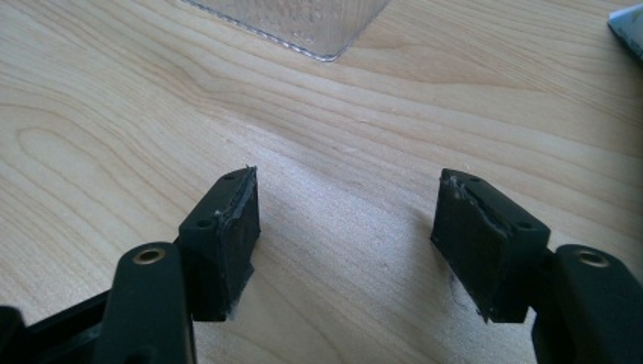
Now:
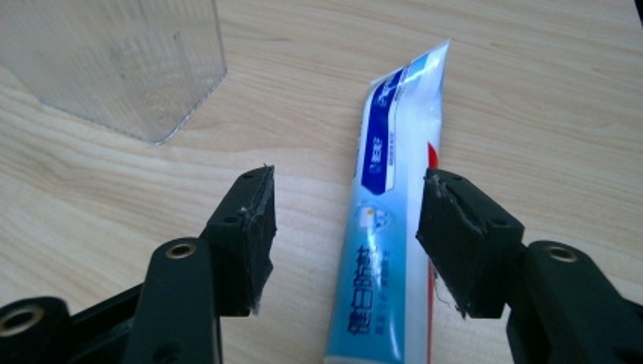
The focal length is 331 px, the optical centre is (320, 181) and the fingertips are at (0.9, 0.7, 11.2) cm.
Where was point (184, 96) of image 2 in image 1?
[356, 6]
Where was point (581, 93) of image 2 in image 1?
out of view
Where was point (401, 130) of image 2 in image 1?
out of view
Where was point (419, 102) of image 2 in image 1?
out of view
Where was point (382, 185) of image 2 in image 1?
out of view
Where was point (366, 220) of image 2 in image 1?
out of view
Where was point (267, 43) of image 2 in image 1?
out of view
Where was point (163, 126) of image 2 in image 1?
[331, 40]
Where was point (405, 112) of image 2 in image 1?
out of view
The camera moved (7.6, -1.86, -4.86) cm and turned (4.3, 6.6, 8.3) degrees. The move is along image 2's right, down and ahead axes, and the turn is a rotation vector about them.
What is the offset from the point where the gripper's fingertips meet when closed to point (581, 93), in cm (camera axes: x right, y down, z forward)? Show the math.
Same point in image 1: out of view, so can't triangulate
Estimated depth: about 23.4 cm
Right of the camera: about 18.7 cm
Down from the camera: about -6.3 cm
Offset = (right, down, depth) - fingertips = (18.7, -6.3, 23.4) - (0.9, 0.7, 11.2) = (17.8, -7.0, 12.2) cm
Between the fingers? no
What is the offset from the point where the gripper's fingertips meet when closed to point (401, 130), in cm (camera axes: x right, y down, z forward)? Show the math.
Same point in image 1: out of view, so can't triangulate
Estimated depth: about 16.9 cm
Right of the camera = (x - centre x) * depth / focal length = (401 - 320) * 16.9 / 331 = 4.1 cm
Down from the camera = (y - centre y) * depth / focal length = (130 - 181) * 16.9 / 331 = -2.6 cm
Offset = (right, down, depth) - fingertips = (4.1, -2.6, 16.9) - (0.9, 0.7, 11.2) = (3.2, -3.3, 5.7) cm
Between the fingers? no
